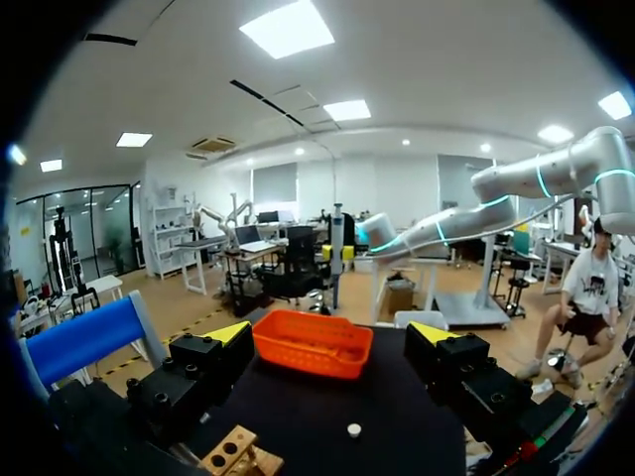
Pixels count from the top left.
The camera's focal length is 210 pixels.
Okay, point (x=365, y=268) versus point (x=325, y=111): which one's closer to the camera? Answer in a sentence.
Point (x=325, y=111) is closer to the camera.

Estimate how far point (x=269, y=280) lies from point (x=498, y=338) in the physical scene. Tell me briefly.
Roughly 2.24m in a straight line.

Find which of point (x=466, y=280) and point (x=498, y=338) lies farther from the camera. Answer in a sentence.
That would be point (x=466, y=280).

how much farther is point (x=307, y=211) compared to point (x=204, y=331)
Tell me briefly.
Roughly 3.87m.

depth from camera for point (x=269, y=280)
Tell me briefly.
Roughly 1.77m.

